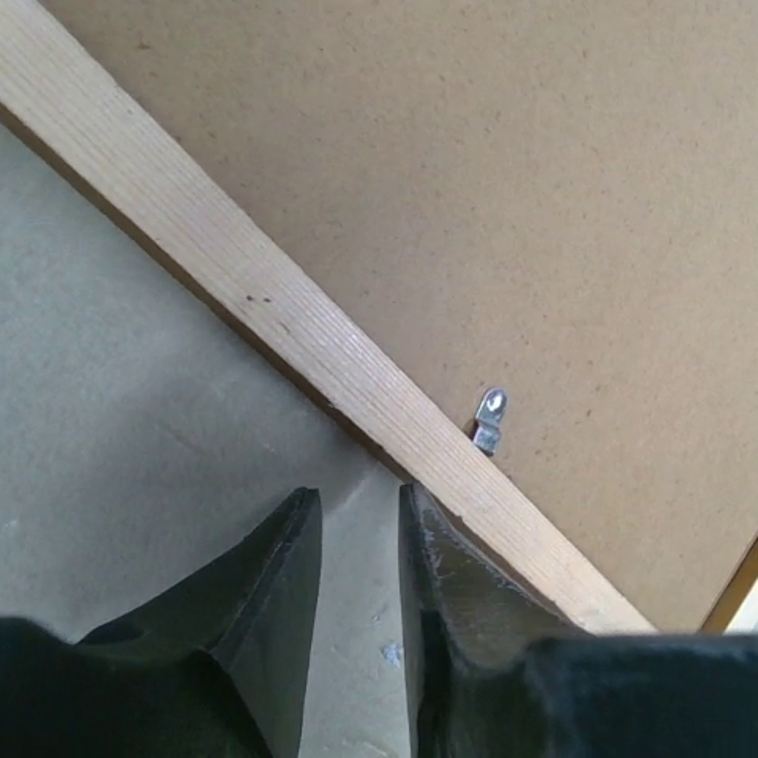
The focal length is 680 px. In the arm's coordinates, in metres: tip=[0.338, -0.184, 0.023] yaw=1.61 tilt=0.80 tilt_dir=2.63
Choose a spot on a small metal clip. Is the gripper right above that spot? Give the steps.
Small metal clip: at (491, 409)
Where the gripper would land: (339, 485)
Offset right in the picture ≈ 0.042 m
Offset up in the picture ≈ 0.014 m
Picture right, in the arm's axes = (cos(yaw), sin(yaw)) = (cos(1.61), sin(1.61)) = (-0.039, 0.999)
Picture up, in the arm's axes = (-sin(yaw), cos(yaw)) = (-0.999, -0.039)
Move = offset right · picture right + offset up · picture up = 0.042 · (-0.039, 0.999) + 0.014 · (-0.999, -0.039) = (-0.016, 0.041) m
Goal = tip + move = (0.338, -0.184) + (-0.016, 0.041) = (0.322, -0.143) m
Length of the move = √((-0.016)² + 0.041²) = 0.044 m
Lined up (within 0.02 m)? 0.044 ≥ 0.02, so no
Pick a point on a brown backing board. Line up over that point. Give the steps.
Brown backing board: at (597, 193)
Where the gripper would land: (339, 485)
Offset right in the picture ≈ 0.072 m
Offset up in the picture ≈ 0.069 m
Picture right, in the arm's axes = (cos(yaw), sin(yaw)) = (cos(1.61), sin(1.61)) = (-0.039, 0.999)
Picture up, in the arm's axes = (-sin(yaw), cos(yaw)) = (-0.999, -0.039)
Move = offset right · picture right + offset up · picture up = 0.072 · (-0.039, 0.999) + 0.069 · (-0.999, -0.039) = (-0.072, 0.069) m
Goal = tip + move = (0.338, -0.184) + (-0.072, 0.069) = (0.266, -0.115) m
Length of the move = √((-0.072)² + 0.069²) = 0.100 m
Lined up already (within 0.02 m)? 0.100 ≥ 0.02, so no
